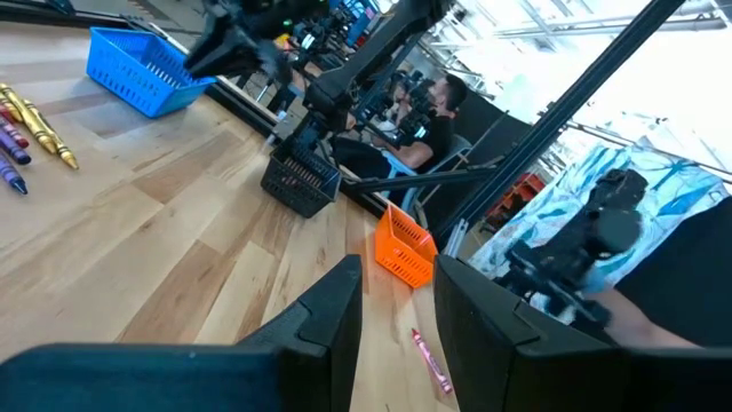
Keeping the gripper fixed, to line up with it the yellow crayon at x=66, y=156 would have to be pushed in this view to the right.
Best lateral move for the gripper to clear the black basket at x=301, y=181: right.
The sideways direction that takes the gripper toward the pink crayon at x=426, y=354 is right.
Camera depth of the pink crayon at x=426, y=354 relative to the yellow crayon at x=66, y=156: farther.
